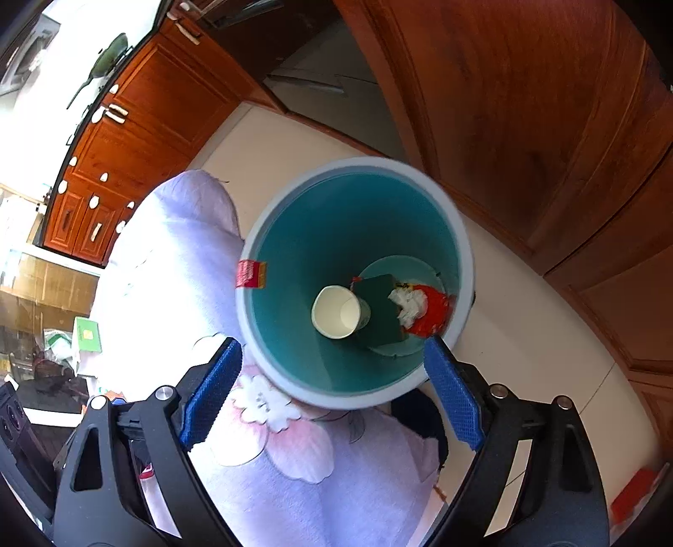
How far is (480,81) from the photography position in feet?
0.604

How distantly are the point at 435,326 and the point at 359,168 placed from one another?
247mm

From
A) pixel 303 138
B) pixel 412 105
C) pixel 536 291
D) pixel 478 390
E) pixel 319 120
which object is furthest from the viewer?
pixel 303 138

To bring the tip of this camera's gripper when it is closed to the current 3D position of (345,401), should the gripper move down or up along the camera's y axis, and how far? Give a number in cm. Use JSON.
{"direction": "down", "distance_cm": 6.8}

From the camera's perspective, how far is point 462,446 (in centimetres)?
46.6

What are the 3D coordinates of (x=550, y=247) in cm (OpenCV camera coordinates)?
(36.5, -4.0, 32.0)

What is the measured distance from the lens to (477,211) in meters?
0.467

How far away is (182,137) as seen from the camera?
1.042 meters

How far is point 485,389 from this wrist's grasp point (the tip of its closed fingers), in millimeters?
78

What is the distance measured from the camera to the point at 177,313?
0.230m

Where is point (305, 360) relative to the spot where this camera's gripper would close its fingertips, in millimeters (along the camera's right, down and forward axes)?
(-33, 63, 150)

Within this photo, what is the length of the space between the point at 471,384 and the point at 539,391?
1.961 feet

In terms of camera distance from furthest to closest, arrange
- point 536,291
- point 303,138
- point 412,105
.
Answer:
point 303,138
point 536,291
point 412,105

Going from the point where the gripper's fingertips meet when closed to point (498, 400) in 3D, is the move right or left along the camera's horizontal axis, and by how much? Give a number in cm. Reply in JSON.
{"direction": "right", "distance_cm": 5.1}

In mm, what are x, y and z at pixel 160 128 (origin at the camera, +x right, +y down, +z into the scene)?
(-853, -709, 926)

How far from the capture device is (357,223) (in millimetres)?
350

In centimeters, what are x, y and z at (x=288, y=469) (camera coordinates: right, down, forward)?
(-3.6, 15.8, 16.1)

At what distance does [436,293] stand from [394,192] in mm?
186

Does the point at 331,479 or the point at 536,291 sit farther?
the point at 536,291

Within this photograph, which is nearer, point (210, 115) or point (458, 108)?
point (458, 108)

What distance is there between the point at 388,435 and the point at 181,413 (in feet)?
0.885

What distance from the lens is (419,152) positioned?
0.428 meters

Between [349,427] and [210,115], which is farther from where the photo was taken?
[210,115]

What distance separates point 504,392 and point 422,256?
0.368 meters

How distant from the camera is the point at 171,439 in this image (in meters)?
0.048

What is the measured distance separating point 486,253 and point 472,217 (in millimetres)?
106

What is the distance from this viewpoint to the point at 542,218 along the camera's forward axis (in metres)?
0.288
